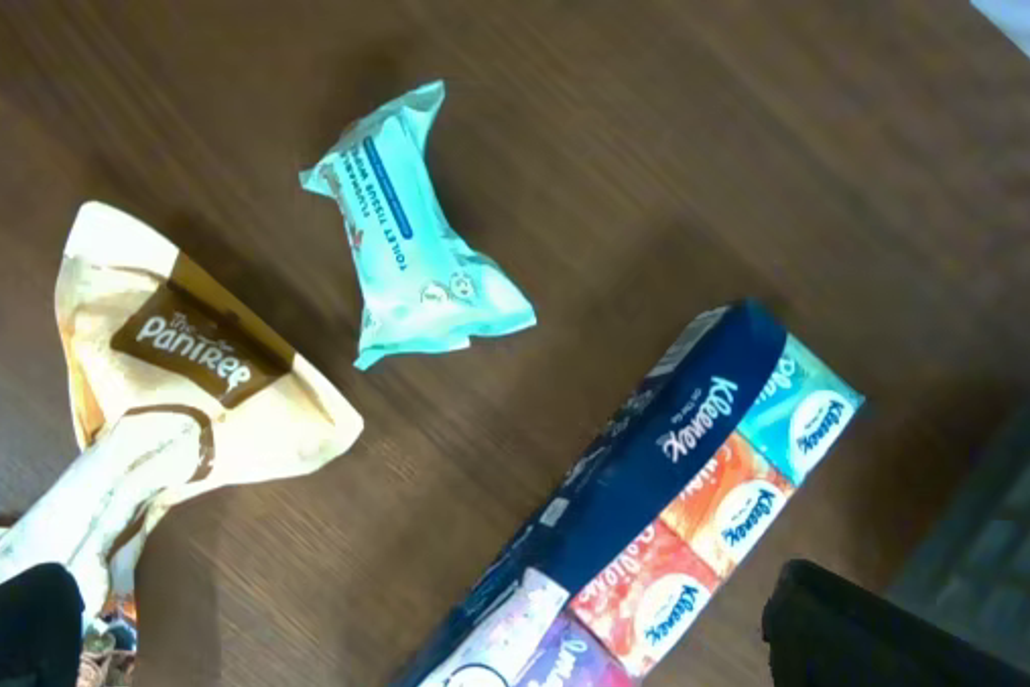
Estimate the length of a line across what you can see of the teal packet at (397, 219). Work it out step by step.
Physical size ≈ 11.1 cm
Opposite edges: (358, 120), (449, 351)
Size in pixels = √((449 - 358)² + (351 - 120)²) = 248 px
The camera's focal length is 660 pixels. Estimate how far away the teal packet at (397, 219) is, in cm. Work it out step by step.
Distance = focal length × physical size / size in pixels = 660 × 11.1 / 248 = 29.5 cm
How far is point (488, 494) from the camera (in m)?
0.327
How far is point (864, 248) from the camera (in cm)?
37.2
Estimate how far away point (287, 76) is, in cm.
33.5
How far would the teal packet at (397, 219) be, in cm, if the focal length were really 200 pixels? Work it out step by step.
Distance = focal length × physical size / size in pixels = 200 × 11.1 / 248 = 9.0 cm
